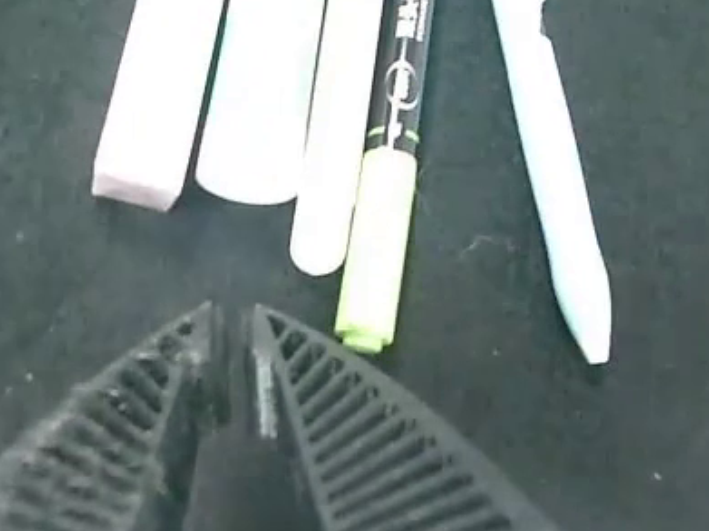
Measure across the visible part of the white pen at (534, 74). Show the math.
True span: about 1.2 cm
Edges: (507, 81), (557, 70)
Apparent span = sqrt((557 - 507)^2 + (81 - 70)^2) = 51 px
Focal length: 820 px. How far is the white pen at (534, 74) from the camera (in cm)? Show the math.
Distance = focal length * true span / apparent span = 820 * 1.2 / 51 = 19.3 cm
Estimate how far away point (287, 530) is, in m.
0.15
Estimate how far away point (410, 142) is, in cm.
17.7
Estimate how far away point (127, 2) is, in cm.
17.3
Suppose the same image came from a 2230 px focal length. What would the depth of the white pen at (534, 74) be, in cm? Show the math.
Distance = focal length * true span / apparent span = 2230 * 1.2 / 51 = 52.5 cm
